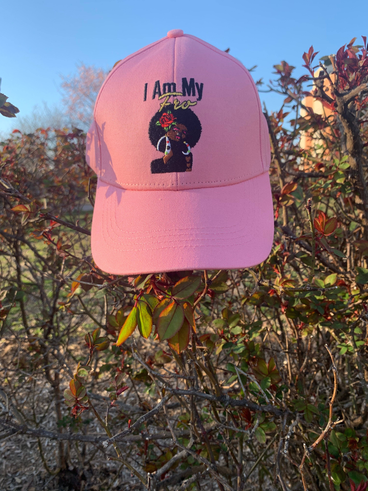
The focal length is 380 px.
How far is the cap brim from me, looking through this camera?
35.5cm

The green leaf at 170,320 — depth?
31.4cm

Judge whether the pink baseball cap lies more than 72cm away from the camera.
no

Could you estimate how far the surface at 149,228 is from the camera?
36.2cm

